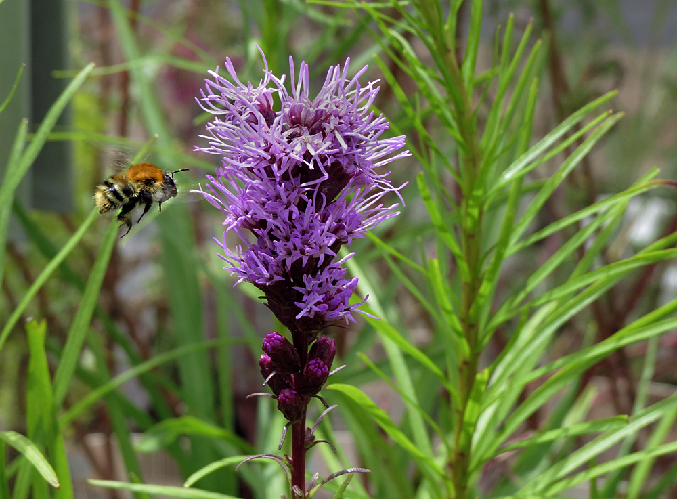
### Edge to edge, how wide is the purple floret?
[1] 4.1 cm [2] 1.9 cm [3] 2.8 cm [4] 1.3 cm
[1] 4.1 cm

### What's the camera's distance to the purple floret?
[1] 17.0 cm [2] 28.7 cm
[1] 17.0 cm

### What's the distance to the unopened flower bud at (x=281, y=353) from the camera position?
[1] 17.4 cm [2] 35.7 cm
[1] 17.4 cm

